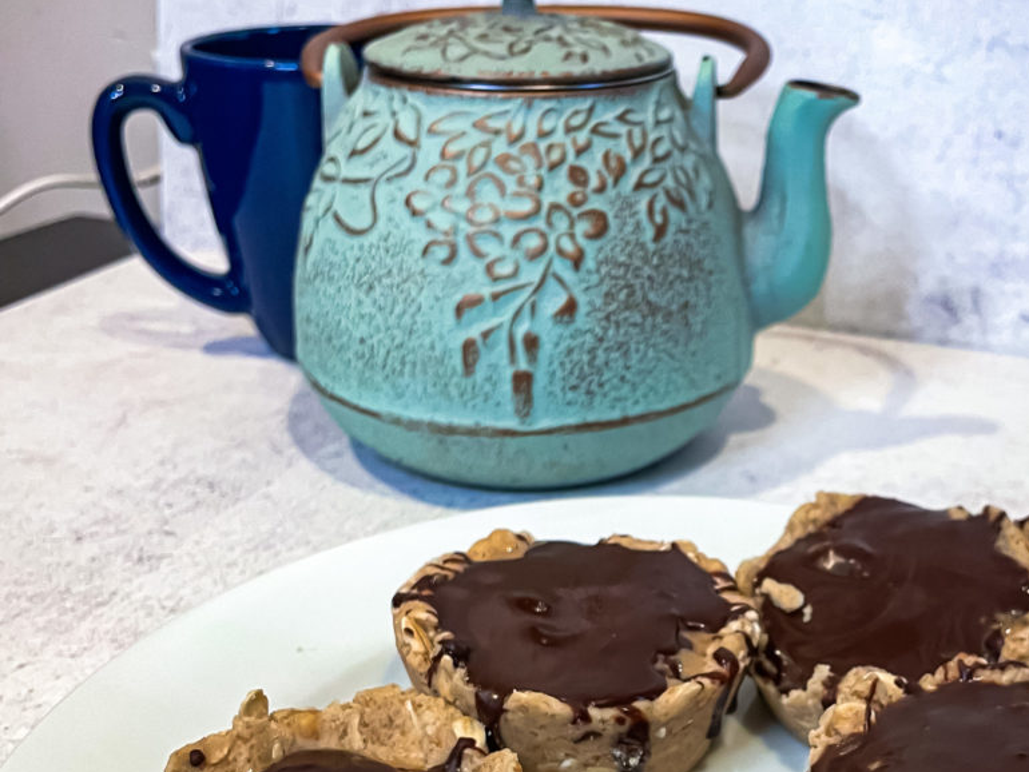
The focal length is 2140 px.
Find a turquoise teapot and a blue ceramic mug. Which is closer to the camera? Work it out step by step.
Turquoise teapot: pixel (543, 235), depth ~ 56.2 cm
Blue ceramic mug: pixel (234, 162), depth ~ 66.4 cm
Comparison: 56.2 < 66.4
Closer: turquoise teapot
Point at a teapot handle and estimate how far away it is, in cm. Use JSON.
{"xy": [619, 16], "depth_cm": 63.1}
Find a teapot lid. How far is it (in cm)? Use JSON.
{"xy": [519, 42], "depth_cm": 56.8}
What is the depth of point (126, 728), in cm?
49.1
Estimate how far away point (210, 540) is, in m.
0.601
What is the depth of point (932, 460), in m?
0.658
